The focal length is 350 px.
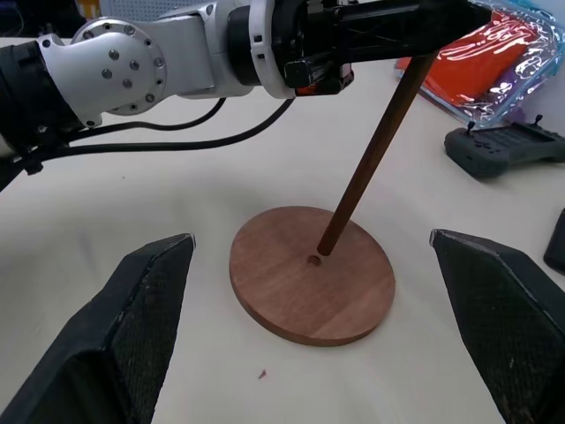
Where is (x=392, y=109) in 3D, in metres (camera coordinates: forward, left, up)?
(0.199, -0.066, 0.059)

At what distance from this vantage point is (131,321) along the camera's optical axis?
0.063 metres

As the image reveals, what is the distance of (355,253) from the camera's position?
0.996 feet

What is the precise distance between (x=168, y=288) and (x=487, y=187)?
1.584ft

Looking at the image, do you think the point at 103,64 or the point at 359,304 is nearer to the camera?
the point at 103,64

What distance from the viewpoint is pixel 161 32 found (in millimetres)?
211

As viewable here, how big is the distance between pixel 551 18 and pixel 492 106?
0.611ft

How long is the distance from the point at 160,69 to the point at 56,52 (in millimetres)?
57

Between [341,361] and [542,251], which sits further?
[542,251]

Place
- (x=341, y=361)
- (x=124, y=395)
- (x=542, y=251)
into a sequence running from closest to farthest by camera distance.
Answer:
(x=124, y=395) → (x=341, y=361) → (x=542, y=251)

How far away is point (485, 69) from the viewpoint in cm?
61.6

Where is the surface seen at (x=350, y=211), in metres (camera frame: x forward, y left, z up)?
(0.247, -0.051, 0.000)

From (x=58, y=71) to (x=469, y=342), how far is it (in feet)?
0.781

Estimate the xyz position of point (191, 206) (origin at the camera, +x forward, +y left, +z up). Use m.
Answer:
(0.327, 0.081, 0.005)

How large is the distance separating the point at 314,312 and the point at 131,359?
20.2 centimetres

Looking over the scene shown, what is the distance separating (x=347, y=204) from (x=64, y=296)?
8.20 inches

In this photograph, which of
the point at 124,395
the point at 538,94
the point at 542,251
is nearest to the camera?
the point at 124,395

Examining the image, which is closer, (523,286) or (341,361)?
(523,286)

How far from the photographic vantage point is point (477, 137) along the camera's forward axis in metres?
0.490

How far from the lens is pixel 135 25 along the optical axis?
0.674 ft

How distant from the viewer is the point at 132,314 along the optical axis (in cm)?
6.4

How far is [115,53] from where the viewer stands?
0.204 meters

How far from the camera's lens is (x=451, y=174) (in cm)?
46.2
